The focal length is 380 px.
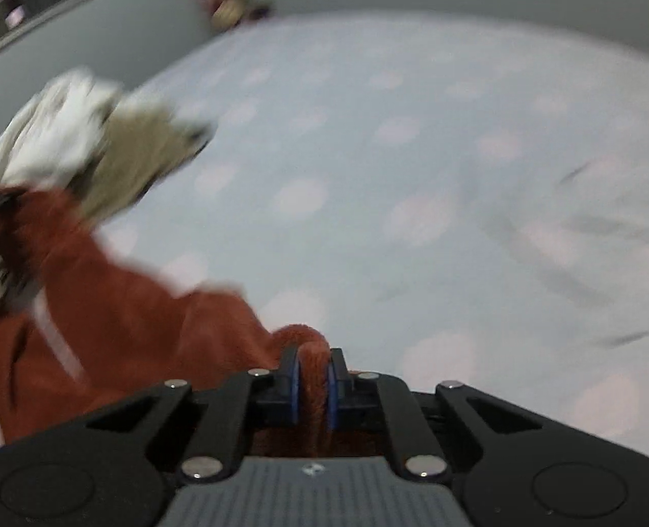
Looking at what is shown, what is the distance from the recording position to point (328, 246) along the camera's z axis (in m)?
0.38

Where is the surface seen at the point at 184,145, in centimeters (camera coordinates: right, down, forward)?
(-22.3, -18.9, 56.1)

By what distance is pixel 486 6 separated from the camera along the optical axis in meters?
1.18

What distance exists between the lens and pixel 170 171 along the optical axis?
0.55m

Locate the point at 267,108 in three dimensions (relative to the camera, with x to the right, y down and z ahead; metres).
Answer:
(-0.099, -0.273, 0.629)

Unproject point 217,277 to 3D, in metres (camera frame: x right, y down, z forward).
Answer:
(-0.109, 0.014, 0.380)

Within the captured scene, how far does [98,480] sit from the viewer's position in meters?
0.05

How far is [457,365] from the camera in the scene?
27.8 centimetres

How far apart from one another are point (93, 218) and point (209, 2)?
1686mm

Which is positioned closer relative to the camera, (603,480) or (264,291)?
(603,480)

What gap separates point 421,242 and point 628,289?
0.730 feet

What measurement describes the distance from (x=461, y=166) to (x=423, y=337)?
240 millimetres

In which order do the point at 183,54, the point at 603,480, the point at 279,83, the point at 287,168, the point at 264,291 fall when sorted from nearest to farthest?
the point at 603,480 → the point at 264,291 → the point at 287,168 → the point at 279,83 → the point at 183,54

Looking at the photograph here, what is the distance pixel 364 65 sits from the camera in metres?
0.69

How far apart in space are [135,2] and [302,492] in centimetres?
204.0

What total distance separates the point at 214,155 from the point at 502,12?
1362 millimetres

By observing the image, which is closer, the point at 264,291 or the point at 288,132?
the point at 264,291

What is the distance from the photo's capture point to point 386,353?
11.66 inches

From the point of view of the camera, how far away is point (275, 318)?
336mm

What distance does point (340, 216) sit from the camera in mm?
408

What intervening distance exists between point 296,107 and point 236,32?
2.591 feet

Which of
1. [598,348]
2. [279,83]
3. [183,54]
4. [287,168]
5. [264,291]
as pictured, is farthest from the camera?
[183,54]
